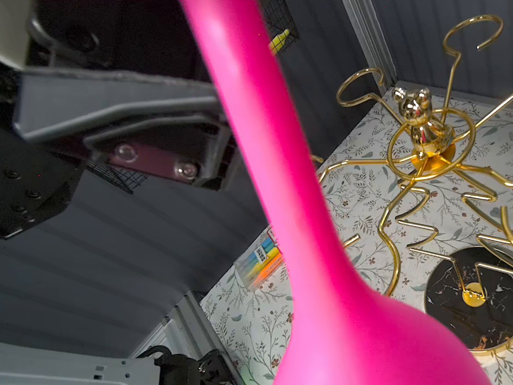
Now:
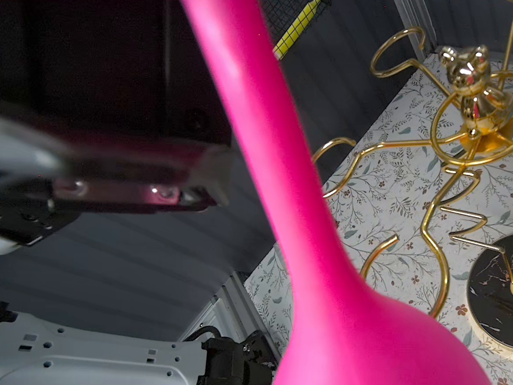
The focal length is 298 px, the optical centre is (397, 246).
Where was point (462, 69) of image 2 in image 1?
[410, 104]
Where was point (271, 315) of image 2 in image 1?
[229, 334]
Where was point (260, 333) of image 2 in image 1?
[216, 352]
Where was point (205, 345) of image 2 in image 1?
[158, 361]
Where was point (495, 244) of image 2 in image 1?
[448, 256]
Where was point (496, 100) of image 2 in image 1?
[438, 130]
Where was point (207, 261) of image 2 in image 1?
[160, 279]
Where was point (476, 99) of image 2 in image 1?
[422, 128]
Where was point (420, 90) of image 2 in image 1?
[381, 118]
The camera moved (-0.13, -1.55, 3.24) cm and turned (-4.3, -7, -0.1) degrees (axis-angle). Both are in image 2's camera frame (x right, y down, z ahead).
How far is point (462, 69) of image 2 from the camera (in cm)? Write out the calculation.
In image 1: (410, 104)
Lens distortion: small, but non-square pixels can throw off triangulation
Estimated depth: about 14.8 cm
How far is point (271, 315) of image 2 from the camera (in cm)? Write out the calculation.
In image 1: (229, 334)
Lens distortion: small, but non-square pixels can throw off triangulation
Estimated depth: about 61.5 cm
